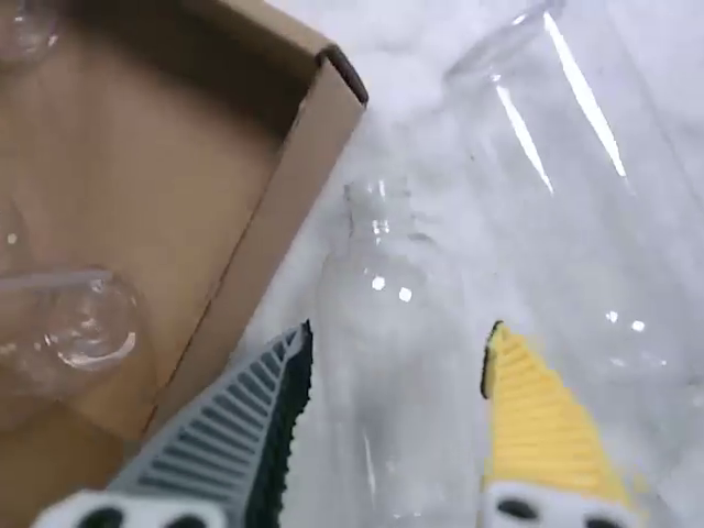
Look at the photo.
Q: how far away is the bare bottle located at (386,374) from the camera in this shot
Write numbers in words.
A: seventeen centimetres
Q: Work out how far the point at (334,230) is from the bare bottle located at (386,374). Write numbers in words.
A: five centimetres
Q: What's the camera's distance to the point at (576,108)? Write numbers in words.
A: fifteen centimetres
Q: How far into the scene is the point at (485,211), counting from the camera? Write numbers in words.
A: sixteen centimetres
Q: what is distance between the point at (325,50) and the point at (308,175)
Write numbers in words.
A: four centimetres
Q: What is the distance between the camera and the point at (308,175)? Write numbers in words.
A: fifteen centimetres
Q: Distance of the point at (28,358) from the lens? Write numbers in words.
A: eighteen centimetres
